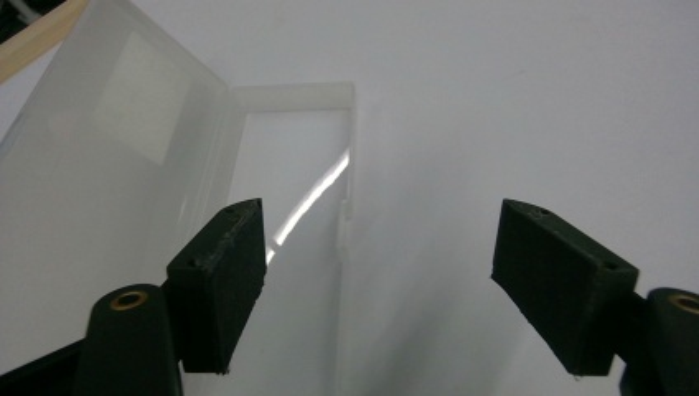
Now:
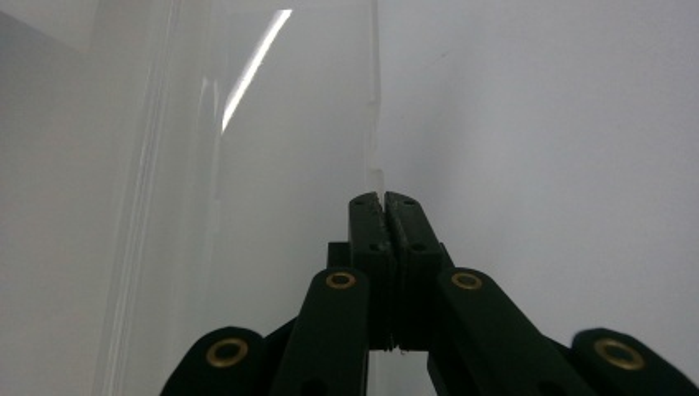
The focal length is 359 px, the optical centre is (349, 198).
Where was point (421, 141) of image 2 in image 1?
[493, 134]
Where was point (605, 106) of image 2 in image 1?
[661, 136]
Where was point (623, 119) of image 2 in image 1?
[677, 149]
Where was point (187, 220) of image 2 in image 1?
[265, 159]
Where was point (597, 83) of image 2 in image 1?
[655, 117]
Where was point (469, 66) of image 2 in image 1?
[542, 85]
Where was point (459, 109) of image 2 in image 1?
[530, 116]
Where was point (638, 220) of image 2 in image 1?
[685, 231]
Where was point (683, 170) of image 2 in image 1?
out of view
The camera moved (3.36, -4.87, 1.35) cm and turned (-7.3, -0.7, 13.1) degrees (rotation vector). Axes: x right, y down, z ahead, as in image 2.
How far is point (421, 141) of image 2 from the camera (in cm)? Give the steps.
Same point in image 1: (493, 134)
Lens distortion: small
Corrected for the turn = (493, 134) rotated by (7.3, 0.7, -13.1) degrees = (479, 52)
Parallax in y = 52 - 141 = -89 px
Pixels from centre = 52 - 198 = -146 px
Depth = (focal length × move down - pixels from centre × move ahead) / parallax = (359 × (-4.87) - (-146) × 1.35) / (-89) = (-1748.33 - (-197.1)) / (-89) = -1551.23 / (-89) = 17.4 cm
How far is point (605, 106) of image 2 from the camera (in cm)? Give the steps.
Same point in image 1: (661, 136)
Lens distortion: small
Corrected for the turn = (661, 136) rotated by (7.3, 0.7, -13.1) degrees = (654, 12)
Parallax in y = 12 - 106 = -94 px
Pixels from centre = 12 - 198 = -186 px
Depth = (focal length × move down - pixels from centre × move ahead) / parallax = (359 × (-4.87) - (-186) × 1.35) / (-94) = (-1748.33 - (-251.1)) / (-94) = -1497.23 / (-94) = 15.9 cm
